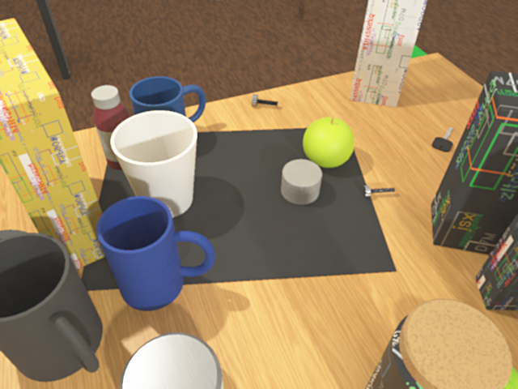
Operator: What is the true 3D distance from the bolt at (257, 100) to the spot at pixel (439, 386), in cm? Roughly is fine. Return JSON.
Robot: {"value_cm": 50}
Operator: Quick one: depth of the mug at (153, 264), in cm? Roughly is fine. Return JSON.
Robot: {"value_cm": 40}
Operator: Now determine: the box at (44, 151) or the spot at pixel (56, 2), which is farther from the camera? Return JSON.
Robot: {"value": "spot at pixel (56, 2)"}
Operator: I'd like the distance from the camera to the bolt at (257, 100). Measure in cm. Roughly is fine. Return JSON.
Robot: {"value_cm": 68}
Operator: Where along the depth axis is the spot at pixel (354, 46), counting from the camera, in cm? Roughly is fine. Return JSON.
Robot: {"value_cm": 256}
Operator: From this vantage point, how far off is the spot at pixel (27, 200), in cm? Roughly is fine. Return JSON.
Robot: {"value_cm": 39}
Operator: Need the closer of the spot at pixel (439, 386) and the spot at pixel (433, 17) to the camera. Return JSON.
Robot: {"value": "spot at pixel (439, 386)"}
